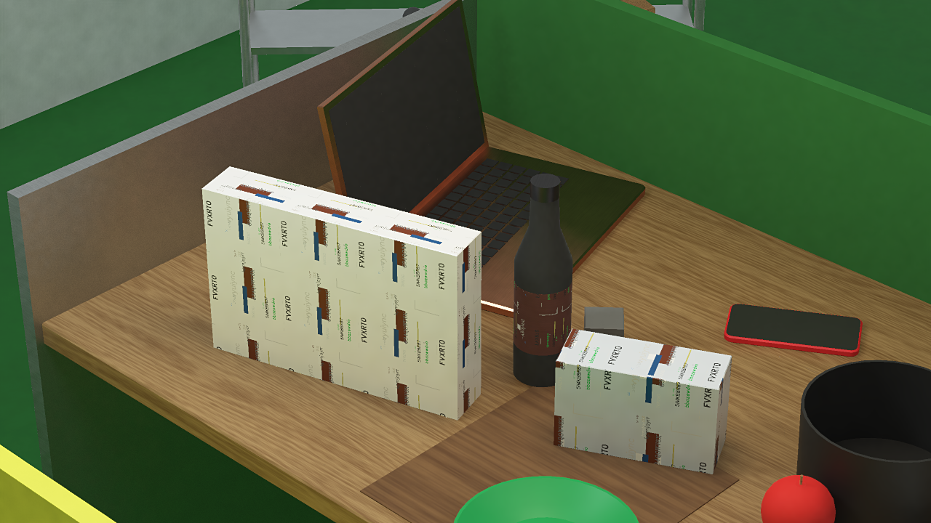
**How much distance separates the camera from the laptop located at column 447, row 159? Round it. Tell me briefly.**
The depth is 9 ft.

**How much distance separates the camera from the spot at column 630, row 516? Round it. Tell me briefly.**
The depth is 7 ft.

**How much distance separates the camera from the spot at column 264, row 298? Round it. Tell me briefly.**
The depth is 7 ft.

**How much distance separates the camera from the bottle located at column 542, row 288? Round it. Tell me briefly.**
The depth is 7 ft.

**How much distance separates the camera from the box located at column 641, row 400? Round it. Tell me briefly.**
The depth is 7 ft.

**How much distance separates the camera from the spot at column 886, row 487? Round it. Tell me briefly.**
The depth is 7 ft.

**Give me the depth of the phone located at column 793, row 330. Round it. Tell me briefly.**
The camera is 8 ft from the phone located at column 793, row 330.

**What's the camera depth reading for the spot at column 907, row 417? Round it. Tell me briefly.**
I'd estimate 7 ft.

